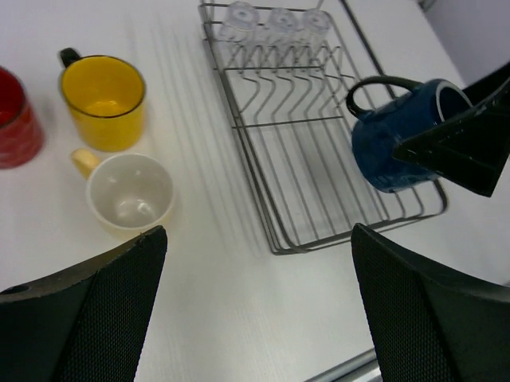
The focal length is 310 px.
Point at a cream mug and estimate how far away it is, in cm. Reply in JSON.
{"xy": [130, 187], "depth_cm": 35.9}
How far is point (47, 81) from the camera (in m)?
0.417
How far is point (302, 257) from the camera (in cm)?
43.9
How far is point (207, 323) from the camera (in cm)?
36.9
